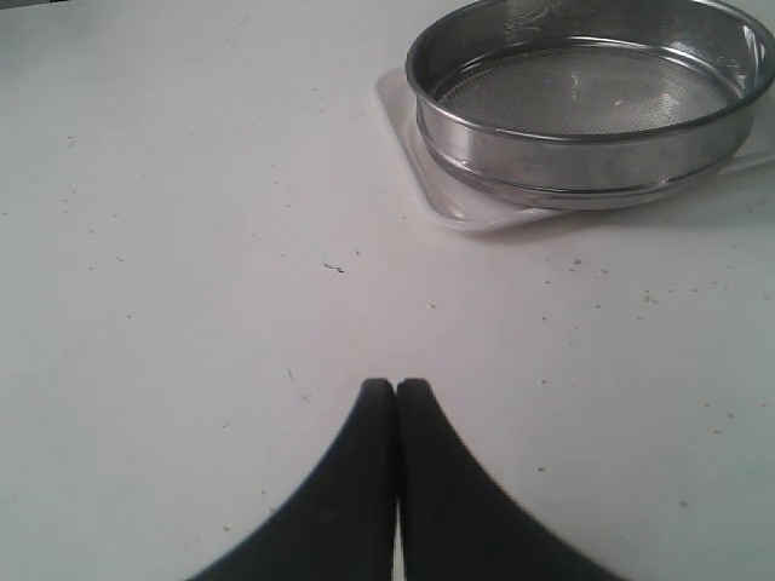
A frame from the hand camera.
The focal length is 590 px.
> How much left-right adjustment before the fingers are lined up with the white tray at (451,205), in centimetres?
For the white tray at (451,205): 4 centimetres right.
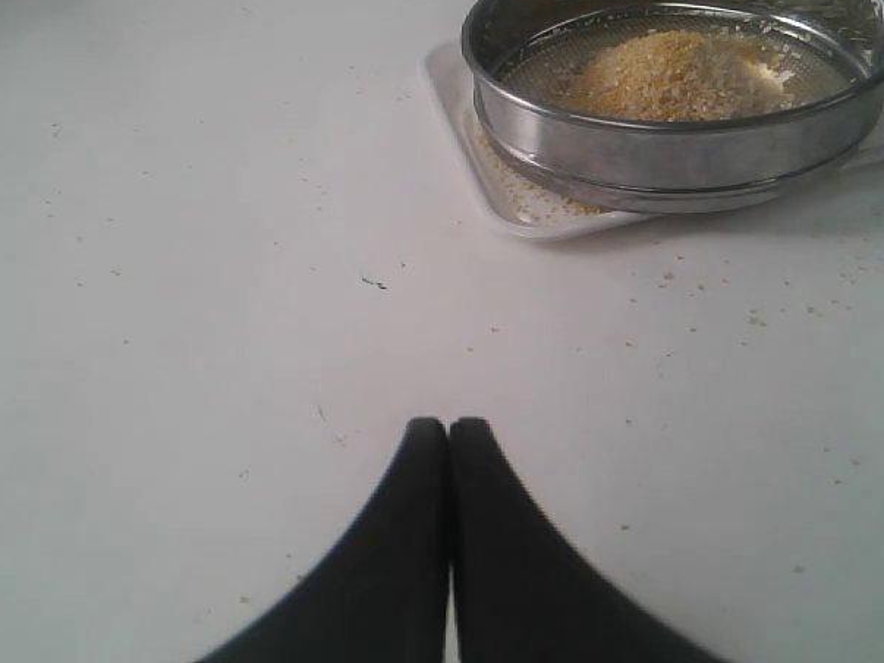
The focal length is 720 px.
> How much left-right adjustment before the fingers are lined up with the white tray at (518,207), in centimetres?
For the white tray at (518,207): 4 centimetres right.
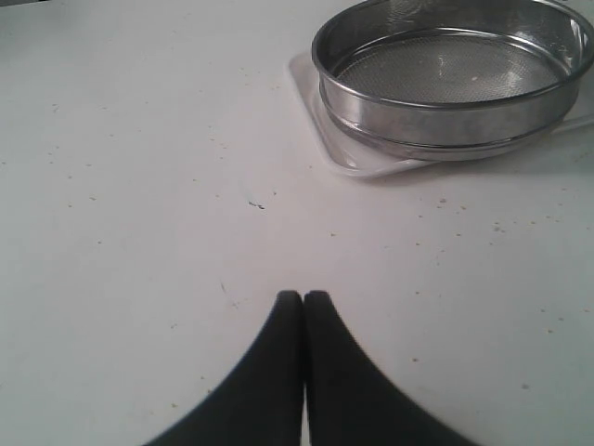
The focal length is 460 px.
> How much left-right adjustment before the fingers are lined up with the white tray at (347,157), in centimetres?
For the white tray at (347,157): 4 centimetres right.
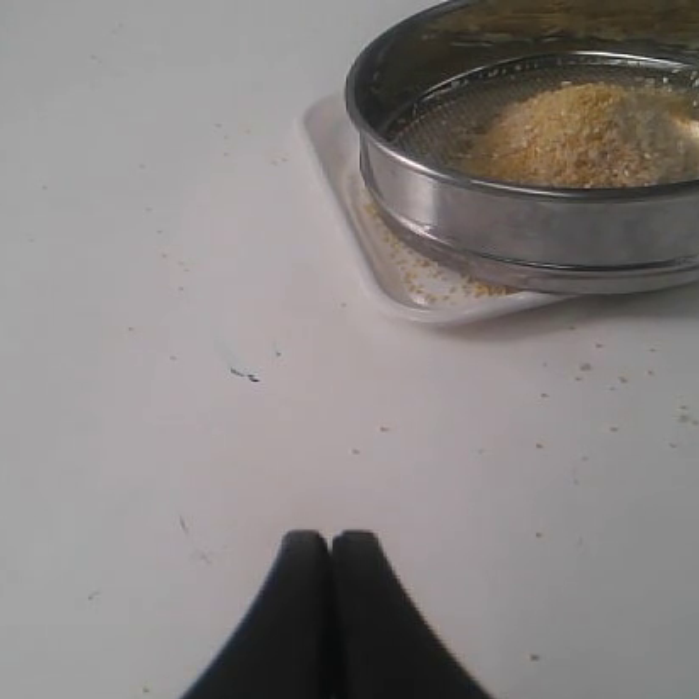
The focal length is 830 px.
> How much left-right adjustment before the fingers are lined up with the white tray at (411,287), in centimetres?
For the white tray at (411,287): 4 centimetres right.
